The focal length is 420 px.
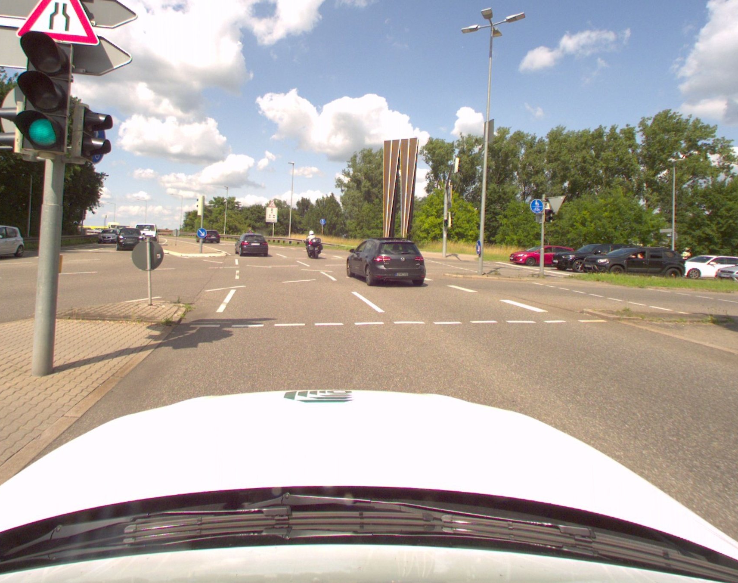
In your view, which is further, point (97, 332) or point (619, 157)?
point (619, 157)

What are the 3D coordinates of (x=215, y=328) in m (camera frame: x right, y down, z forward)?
(-2.56, 0.60, 6.74)

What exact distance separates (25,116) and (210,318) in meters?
4.37

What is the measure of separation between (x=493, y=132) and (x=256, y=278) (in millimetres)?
10873

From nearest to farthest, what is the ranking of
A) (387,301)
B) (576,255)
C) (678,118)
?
1. (387,301)
2. (576,255)
3. (678,118)

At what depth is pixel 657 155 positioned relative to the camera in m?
77.5

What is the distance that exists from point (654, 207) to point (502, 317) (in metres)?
79.9

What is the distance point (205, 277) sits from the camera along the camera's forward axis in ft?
44.2

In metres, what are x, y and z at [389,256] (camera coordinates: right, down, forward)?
(0.49, -1.03, 12.23)

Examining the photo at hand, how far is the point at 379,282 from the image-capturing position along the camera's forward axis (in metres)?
12.4

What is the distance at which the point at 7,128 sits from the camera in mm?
4085

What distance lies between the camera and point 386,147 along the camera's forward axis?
4598cm

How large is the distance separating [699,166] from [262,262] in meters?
79.4

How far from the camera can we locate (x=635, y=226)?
6535cm

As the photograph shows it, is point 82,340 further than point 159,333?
No

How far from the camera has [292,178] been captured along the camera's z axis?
4088cm

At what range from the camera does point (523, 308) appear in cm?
962

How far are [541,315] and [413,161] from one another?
127ft

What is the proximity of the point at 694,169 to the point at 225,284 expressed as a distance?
84904mm

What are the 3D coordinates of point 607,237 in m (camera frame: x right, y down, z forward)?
(34.16, -8.32, 66.04)

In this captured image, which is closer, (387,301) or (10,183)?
(387,301)

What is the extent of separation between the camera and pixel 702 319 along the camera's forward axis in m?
9.03

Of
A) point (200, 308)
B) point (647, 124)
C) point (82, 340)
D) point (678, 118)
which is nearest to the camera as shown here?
point (82, 340)
